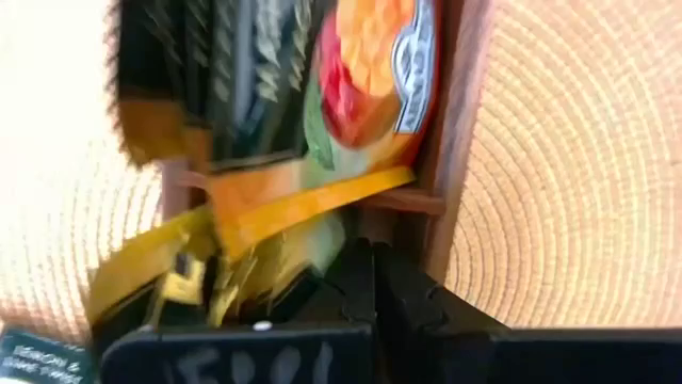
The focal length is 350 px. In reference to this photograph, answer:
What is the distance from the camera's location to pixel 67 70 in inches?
4.99

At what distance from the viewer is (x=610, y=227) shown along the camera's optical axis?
14.3 centimetres

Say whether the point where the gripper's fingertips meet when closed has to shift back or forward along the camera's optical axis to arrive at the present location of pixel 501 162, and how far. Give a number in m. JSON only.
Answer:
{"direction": "forward", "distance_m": 0.027}

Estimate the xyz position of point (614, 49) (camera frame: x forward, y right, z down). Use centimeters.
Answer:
(12.8, 10.1, -5.4)

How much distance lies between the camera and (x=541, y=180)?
0.455ft

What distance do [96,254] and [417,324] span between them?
142 millimetres

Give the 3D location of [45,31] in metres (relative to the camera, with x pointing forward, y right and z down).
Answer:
(0.124, -0.108, -0.059)

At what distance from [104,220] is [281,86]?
0.112 m

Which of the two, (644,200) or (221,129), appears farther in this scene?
(644,200)

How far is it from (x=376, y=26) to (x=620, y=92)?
11.4 cm

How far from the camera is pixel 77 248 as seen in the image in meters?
0.142

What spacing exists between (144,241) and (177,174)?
0.023 metres

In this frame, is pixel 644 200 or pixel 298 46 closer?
pixel 298 46

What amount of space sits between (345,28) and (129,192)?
4.44 inches

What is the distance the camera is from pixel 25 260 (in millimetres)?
143

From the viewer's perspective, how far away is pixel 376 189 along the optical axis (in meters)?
0.088

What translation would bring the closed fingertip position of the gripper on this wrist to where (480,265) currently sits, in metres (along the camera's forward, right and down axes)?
(0.037, 0.048, 0.011)

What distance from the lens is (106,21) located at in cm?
12.3

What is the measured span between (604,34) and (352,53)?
4.40 inches

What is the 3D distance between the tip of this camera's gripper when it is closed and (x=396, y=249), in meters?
0.008

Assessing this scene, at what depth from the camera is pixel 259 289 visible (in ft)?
0.254

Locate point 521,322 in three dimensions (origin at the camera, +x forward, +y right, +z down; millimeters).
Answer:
(153, 79, 57)

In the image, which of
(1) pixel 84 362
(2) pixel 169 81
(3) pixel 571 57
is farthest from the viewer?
(1) pixel 84 362

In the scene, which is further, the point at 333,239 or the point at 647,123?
the point at 647,123

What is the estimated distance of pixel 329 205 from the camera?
81mm

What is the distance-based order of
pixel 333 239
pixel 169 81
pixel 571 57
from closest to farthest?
pixel 169 81 → pixel 333 239 → pixel 571 57

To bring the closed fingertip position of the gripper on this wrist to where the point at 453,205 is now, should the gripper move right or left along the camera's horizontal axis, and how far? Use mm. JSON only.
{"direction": "right", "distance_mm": 19}
